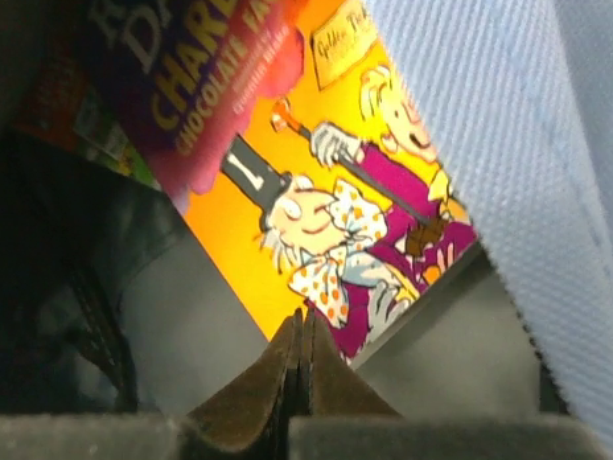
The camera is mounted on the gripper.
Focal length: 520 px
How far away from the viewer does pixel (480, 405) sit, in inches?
6.7 inches.

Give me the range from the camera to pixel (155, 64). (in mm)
203 millimeters.

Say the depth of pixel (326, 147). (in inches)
6.3 inches.

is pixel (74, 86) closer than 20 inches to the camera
Yes.

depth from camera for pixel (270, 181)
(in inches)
6.9 inches.

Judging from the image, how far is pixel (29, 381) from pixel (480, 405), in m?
0.214 meters.

